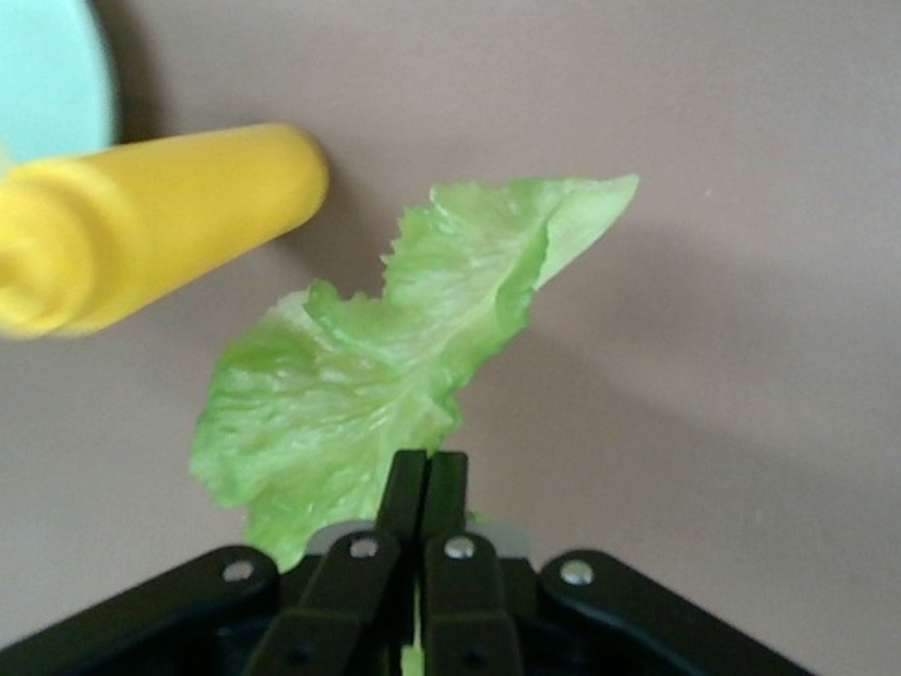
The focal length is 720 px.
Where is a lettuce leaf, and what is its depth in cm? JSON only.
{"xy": [335, 385], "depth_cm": 17.1}
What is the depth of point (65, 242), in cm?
17.1
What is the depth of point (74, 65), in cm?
31.4
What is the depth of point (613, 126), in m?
0.29
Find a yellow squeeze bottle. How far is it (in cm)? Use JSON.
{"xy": [72, 242], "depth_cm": 17.2}
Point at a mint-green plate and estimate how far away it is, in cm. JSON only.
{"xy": [10, 19], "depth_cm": 31.7}
